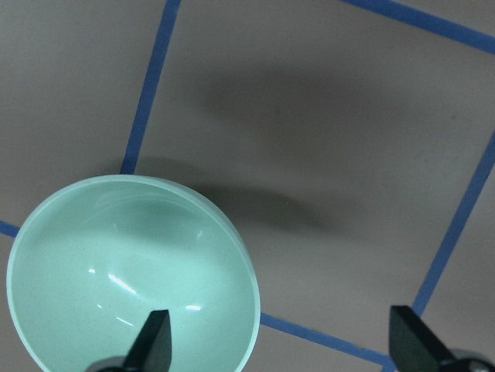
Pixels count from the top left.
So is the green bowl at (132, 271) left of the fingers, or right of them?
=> left
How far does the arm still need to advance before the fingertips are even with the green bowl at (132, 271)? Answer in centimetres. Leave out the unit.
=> 10.0
